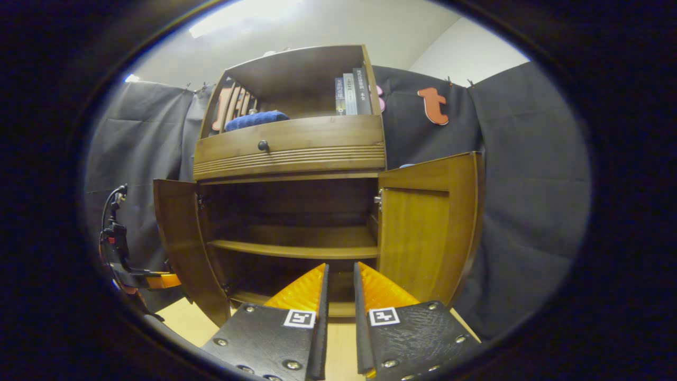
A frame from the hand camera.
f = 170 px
**distance point <404, 270> and point <446, 240>
I need it in metres. A rough figure will do. Tell me briefly.**
Straight line: 0.13 meters.

**So how far away from us is point <378, 121> in this picture? I need it in metres. A rough figure will do. Tell me briefly.**
Roughly 0.37 meters from the viewpoint.

**Which one is closer up, point <197, 146> or point <461, 112>? Tell me briefly.**
Going with point <197, 146>.

